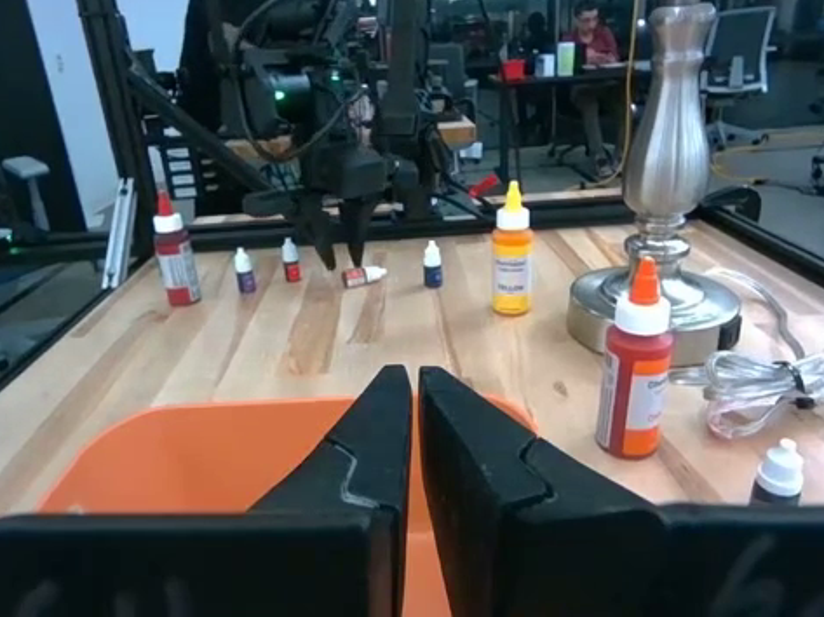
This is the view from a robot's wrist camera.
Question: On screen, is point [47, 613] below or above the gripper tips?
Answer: below

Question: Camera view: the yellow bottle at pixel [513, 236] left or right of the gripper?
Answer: right

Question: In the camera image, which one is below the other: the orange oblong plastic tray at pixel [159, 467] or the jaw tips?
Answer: the orange oblong plastic tray at pixel [159, 467]

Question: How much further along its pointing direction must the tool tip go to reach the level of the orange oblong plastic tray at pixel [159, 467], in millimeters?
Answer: 135 mm

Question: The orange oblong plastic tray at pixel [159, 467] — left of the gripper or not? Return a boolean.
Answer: true

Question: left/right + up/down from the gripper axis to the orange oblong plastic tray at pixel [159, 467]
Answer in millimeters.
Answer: 113 mm left and 119 mm down

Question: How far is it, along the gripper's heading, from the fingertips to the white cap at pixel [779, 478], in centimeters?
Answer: 12.6 cm

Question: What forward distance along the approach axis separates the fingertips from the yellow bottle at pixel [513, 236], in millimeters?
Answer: 384 mm

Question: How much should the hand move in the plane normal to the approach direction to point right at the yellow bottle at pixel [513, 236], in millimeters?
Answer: 114 mm right and 64 mm down

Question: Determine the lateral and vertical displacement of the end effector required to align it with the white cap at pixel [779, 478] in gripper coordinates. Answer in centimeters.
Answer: 18.6 cm right and 11.8 cm down

